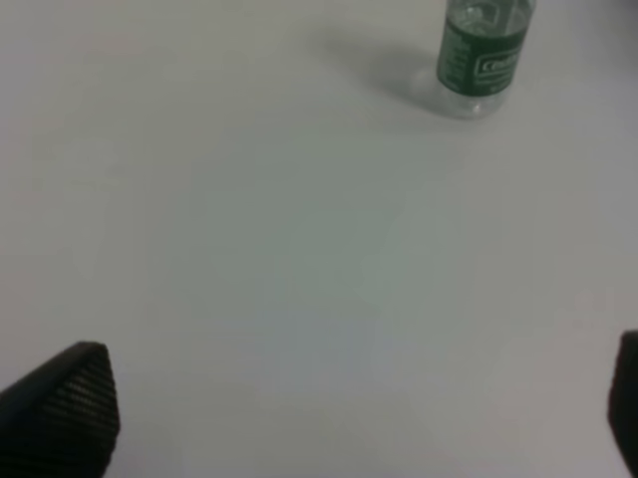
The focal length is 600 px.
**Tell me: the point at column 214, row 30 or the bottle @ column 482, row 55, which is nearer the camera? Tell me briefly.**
It looks like the bottle @ column 482, row 55 is nearer.

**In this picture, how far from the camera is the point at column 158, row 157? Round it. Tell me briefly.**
Close to 45 centimetres.

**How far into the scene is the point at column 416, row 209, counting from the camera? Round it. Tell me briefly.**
Around 42 centimetres.

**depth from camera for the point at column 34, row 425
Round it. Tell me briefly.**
Close to 10 centimetres.

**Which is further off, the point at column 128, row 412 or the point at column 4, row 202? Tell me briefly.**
The point at column 4, row 202.

